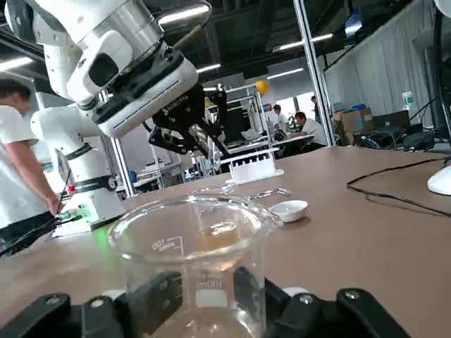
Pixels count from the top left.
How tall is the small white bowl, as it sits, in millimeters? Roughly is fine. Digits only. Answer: 24
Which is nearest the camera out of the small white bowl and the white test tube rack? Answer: small white bowl
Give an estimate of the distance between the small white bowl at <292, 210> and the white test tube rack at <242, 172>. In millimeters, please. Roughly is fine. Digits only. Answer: 574
